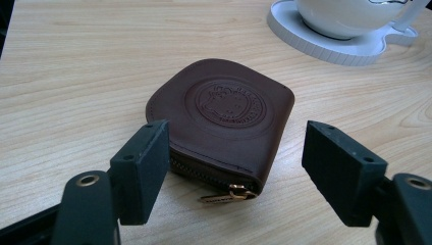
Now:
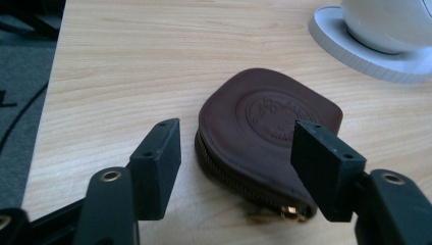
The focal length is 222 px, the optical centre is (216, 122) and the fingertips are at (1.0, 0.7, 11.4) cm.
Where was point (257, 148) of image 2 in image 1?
[205, 132]
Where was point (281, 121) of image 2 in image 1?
[230, 105]
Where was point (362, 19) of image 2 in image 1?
[314, 10]
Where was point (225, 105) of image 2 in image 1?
[175, 95]
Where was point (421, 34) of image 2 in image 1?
[368, 19]
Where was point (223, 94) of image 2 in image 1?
[173, 85]
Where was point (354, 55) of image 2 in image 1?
[308, 43]
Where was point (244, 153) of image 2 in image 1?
[191, 137]
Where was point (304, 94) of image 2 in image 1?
[255, 79]
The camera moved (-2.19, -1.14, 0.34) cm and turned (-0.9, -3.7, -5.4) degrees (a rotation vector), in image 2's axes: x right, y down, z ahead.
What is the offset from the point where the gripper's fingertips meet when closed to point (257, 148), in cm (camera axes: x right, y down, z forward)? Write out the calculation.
Same point in image 1: (205, 132)
Lens distortion: small
Corrected for the turn = (205, 132) rotated by (0.9, 3.7, 5.4) degrees = (219, 128)
Disparity in x = 219 - 257 = -38 px
Pixels from centre = 219 - 216 = 3 px
Depth = (focal length * move right - pixels from centre * move ahead) / disparity = (222 * (-2.19) - 3 * 0.34) / (-38) = (-486.18 - 1.02) / (-38) = -487.2 / (-38) = 12.8 cm
Right of the camera = (x - centre x) * depth / focal length = (257 - 216) * 12.8 / 222 = 2.4 cm
Down from the camera = (y - centre y) * depth / focal length = (148 - 122) * 12.8 / 222 = 1.5 cm
Offset = (right, down, depth) - fingertips = (2.4, 1.5, 12.8) - (1.0, 0.7, 11.4) = (1.4, 0.8, 1.4) cm
Between the fingers? maybe
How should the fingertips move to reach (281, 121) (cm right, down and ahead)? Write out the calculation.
Same point in image 1: (230, 105)
Lens distortion: small
Corrected for the turn = (230, 105) rotated by (0.9, 3.7, 5.4) degrees = (246, 103)
Disparity in x = 246 - 281 = -35 px
Pixels from centre = 246 - 216 = 30 px
Depth = (focal length * move right - pixels from centre * move ahead) / disparity = (222 * (-2.19) - 30 * 0.34) / (-35) = (-486.18 - 10.2) / (-35) = -496.38 / (-35) = 14.2 cm
Right of the camera = (x - centre x) * depth / focal length = (281 - 216) * 14.2 / 222 = 4.2 cm
Down from the camera = (y - centre y) * depth / focal length = (121 - 122) * 14.2 / 222 = -0.1 cm
Offset = (right, down, depth) - fingertips = (4.2, -0.1, 14.2) - (1.0, 0.7, 11.4) = (3.2, -0.8, 2.8) cm
Between the fingers? no
